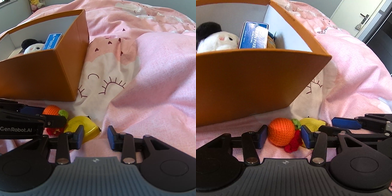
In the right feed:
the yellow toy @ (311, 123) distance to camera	0.19 m
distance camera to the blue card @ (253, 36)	0.14 m
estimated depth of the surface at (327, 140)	0.09 m
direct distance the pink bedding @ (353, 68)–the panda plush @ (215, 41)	0.24 m
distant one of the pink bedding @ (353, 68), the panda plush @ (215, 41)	The pink bedding
